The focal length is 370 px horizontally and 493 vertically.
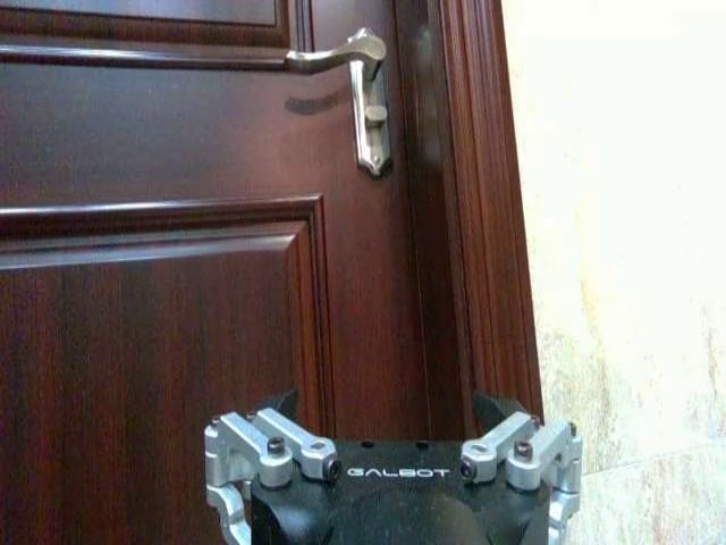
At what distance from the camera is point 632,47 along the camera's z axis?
44.7 cm

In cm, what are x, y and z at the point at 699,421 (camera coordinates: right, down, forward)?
(37.2, 12.5, 41.8)

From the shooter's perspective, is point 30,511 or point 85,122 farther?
point 85,122

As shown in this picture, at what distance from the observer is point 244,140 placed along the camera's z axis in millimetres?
432

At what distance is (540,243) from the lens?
0.396 m

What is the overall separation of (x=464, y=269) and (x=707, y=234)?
1.047ft

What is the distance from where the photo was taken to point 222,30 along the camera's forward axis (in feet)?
1.444

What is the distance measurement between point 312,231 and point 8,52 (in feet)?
1.131

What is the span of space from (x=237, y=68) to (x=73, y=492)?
1.250 ft

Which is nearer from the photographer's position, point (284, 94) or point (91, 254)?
point (91, 254)

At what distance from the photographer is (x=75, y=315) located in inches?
14.84

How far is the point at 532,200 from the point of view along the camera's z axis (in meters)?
0.399

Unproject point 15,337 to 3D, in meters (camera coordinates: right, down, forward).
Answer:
(-0.356, 0.047, 0.363)

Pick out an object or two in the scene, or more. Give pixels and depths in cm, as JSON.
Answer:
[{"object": "handle", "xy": [361, 90], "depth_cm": 46.1}]

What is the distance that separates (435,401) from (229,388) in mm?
231

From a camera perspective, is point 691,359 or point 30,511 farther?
point 691,359

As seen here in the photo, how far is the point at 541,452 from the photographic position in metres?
0.132

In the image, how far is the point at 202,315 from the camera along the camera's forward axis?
1.327ft
